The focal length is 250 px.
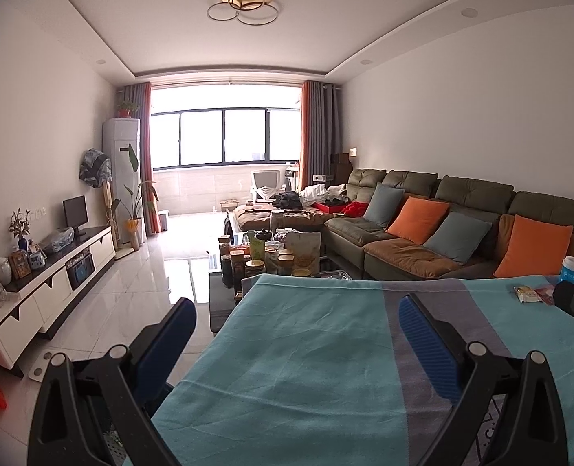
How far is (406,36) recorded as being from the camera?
1.604 m

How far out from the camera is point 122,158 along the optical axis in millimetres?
2543

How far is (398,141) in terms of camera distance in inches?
95.88

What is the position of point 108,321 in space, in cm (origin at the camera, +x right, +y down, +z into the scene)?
(-122.1, 61.0, 131.1)

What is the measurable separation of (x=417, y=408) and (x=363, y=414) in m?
0.053

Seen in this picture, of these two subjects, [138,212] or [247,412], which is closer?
[247,412]

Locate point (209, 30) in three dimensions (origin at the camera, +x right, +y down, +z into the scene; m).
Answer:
(-0.782, -1.953, 1.748)

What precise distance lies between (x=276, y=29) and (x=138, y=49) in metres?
1.500

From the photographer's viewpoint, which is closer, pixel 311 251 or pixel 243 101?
pixel 311 251

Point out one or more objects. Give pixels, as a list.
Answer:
- cup (571, 270)
- white TV cabinet (50, 281)
- pale packet (525, 293)

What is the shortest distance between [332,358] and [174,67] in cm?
364.3

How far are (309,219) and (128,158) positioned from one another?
2.393 meters

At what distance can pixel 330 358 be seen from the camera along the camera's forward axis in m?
0.252

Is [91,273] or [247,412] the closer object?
[247,412]

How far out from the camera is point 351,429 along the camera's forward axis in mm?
159

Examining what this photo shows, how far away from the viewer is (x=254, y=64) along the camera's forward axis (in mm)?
2814

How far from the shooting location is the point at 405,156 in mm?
2353

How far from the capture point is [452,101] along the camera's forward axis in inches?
62.69
